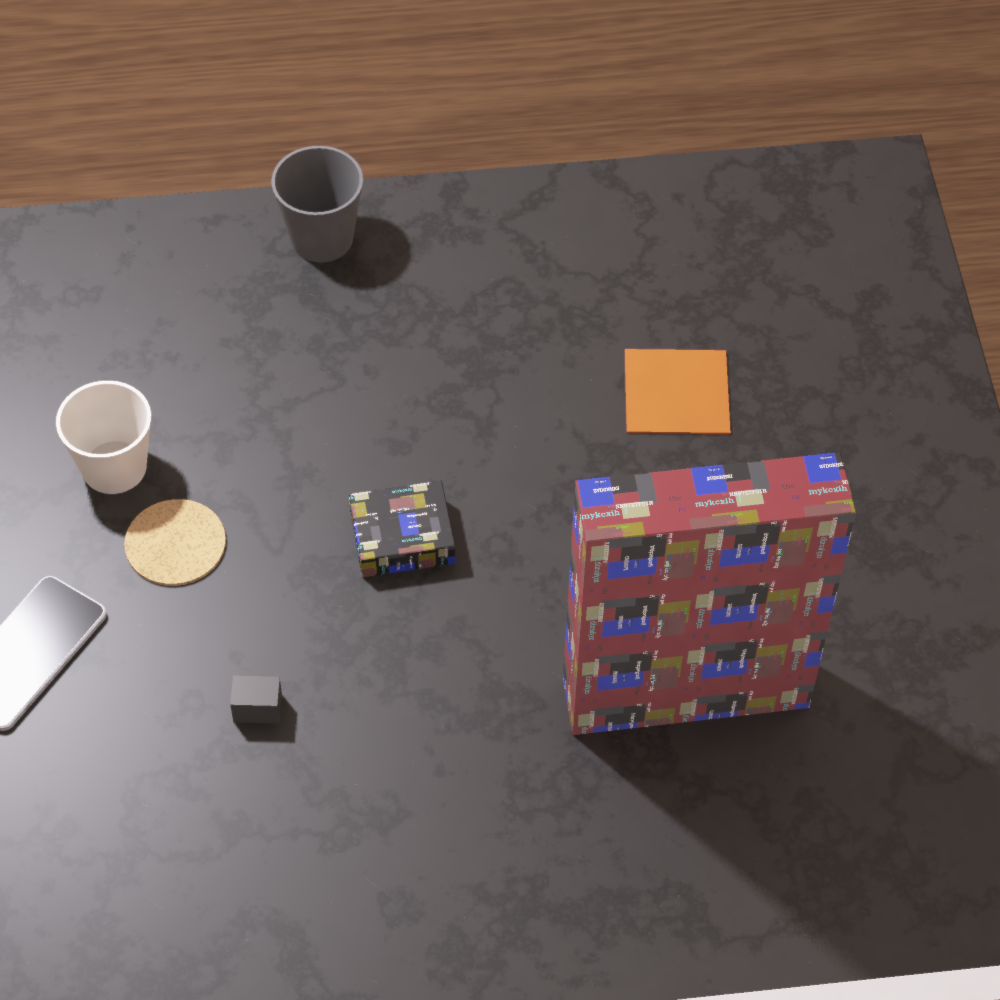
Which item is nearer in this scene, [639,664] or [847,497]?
[847,497]

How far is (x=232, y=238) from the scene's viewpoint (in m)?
2.323

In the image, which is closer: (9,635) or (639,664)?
(639,664)

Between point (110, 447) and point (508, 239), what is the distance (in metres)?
0.443

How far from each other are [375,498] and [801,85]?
4.681 feet

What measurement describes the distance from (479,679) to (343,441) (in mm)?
280

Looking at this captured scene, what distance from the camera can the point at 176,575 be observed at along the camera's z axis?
2.103 meters

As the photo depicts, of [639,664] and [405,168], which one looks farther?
[405,168]

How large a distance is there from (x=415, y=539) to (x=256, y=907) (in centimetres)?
35.9

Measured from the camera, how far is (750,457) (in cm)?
218.5

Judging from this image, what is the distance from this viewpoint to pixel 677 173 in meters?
2.375

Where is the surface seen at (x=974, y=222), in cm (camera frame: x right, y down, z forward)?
(63.2, -37.0, 317.9)

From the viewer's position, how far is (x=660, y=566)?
181.4cm

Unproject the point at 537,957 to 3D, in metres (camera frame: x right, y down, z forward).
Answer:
(0.030, 0.366, 1.911)

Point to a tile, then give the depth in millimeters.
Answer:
[676, 391], 2222 millimeters

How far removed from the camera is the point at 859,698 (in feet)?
6.711

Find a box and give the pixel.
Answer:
(402, 528)

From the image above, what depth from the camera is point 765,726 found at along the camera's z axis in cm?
203.0

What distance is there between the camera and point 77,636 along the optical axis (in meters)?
2.063
